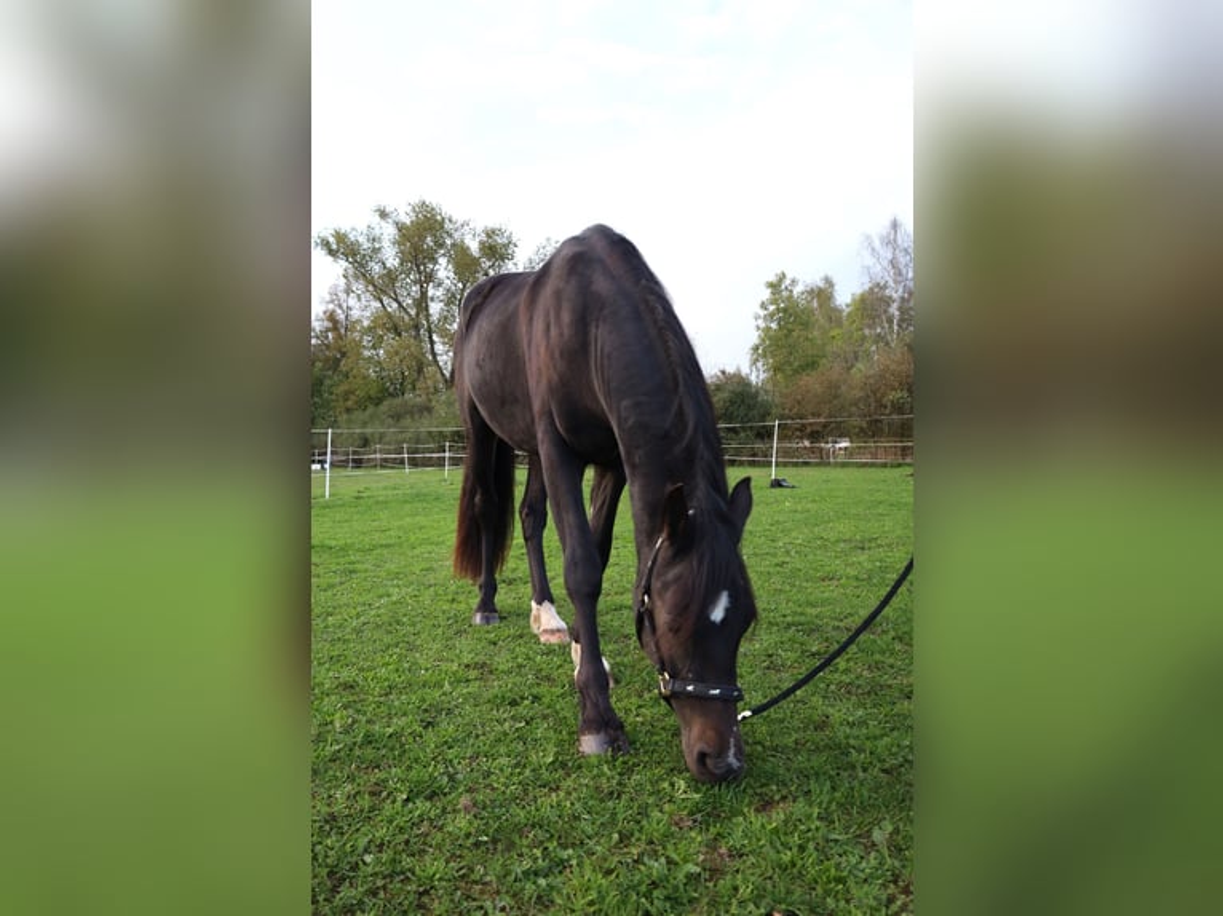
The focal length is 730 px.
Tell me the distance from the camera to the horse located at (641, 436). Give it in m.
1.93
